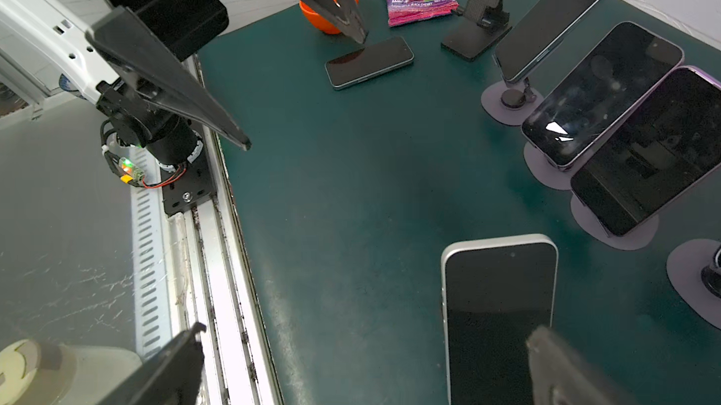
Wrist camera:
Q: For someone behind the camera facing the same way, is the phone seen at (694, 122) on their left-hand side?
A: No.
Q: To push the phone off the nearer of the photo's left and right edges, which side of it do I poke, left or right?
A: Left.
